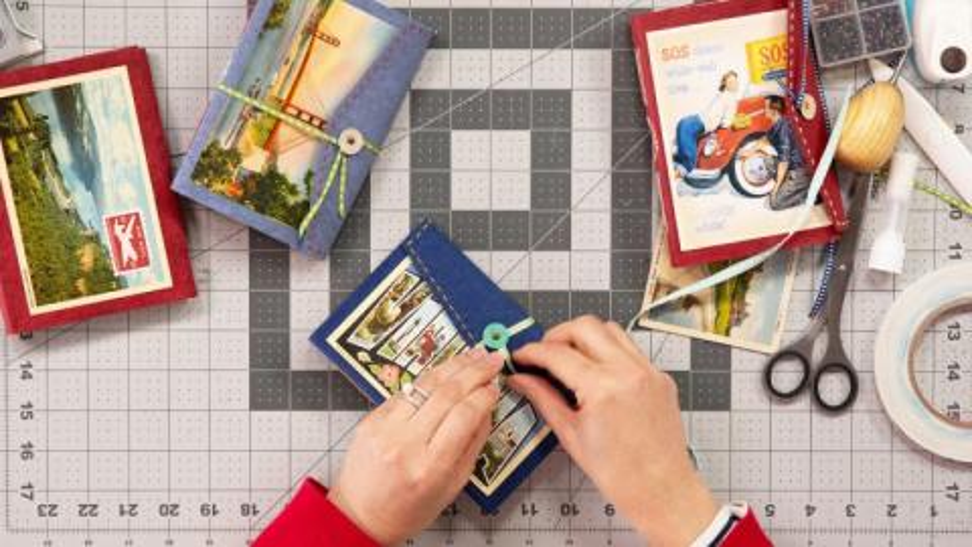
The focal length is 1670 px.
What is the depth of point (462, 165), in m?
1.04
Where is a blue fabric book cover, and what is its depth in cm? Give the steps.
Position in the image: (432, 333)
Opposite edges: (379, 266), (531, 471)
Apparent span = √((531 - 379)² + (471 - 266)²) = 255 px
Actual span ≈ 15.8 cm
Distance = focal length · actual span / apparent span = 1670 · 15.8 / 255 = 103.5 cm
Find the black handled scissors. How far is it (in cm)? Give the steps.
Position in the image: (829, 323)
Opposite edges: (811, 392), (867, 179)
Apparent span = √((867 - 811)² + (392 - 179)²) = 220 px
Actual span ≈ 13.7 cm
Distance = focal length · actual span / apparent span = 1670 · 13.7 / 220 = 104.0 cm
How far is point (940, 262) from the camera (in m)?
1.05
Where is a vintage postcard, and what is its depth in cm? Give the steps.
Position in the image: (420, 347)
Opposite edges: (363, 298), (525, 456)
Apparent span = √((525 - 363)² + (456 - 298)²) = 226 px
Actual span ≈ 14.0 cm
Distance = focal length · actual span / apparent span = 1670 · 14.0 / 226 = 103.5 cm
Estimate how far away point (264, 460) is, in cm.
104.9
